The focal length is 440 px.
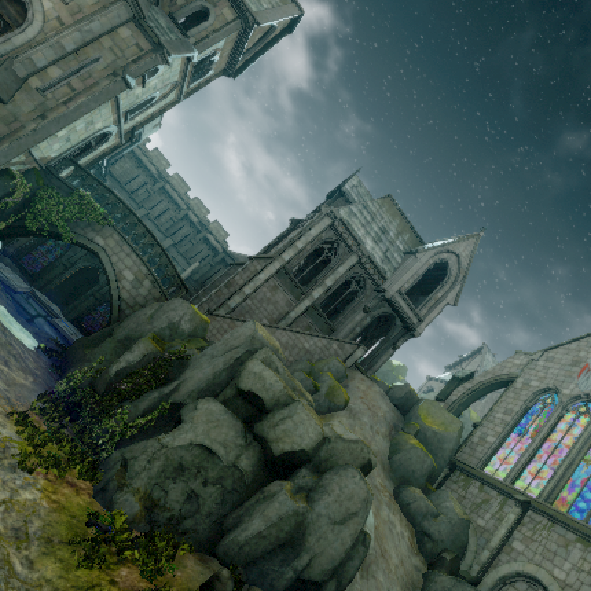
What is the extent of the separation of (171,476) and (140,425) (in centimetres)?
404

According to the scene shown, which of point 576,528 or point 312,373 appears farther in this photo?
point 312,373

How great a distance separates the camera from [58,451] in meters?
14.4

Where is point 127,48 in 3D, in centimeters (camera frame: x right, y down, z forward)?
(-771, -1142, 2066)

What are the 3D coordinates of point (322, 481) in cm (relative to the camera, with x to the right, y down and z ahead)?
(93, 614, 1462)

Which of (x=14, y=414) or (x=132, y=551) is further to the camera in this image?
(x=14, y=414)

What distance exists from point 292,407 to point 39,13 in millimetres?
19474

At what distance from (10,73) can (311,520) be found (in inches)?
807

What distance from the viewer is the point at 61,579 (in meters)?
10.2

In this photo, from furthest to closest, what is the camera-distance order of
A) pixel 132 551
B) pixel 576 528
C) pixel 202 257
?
1. pixel 202 257
2. pixel 576 528
3. pixel 132 551

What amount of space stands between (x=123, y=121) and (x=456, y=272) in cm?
2496

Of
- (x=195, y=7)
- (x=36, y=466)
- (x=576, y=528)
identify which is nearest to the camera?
(x=36, y=466)

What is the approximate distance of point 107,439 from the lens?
17.8 meters

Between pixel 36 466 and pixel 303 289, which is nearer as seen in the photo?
pixel 36 466

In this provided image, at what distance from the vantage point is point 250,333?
19893 mm

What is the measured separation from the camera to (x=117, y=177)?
1602 inches

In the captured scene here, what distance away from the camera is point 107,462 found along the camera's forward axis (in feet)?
48.8

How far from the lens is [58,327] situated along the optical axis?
32838mm

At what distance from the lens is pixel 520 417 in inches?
1015

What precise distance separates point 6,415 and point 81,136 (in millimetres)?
14384

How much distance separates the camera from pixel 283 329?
27192mm

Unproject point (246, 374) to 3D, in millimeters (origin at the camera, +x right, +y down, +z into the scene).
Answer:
(-1833, 3051, 17282)

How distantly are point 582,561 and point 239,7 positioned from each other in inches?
1207
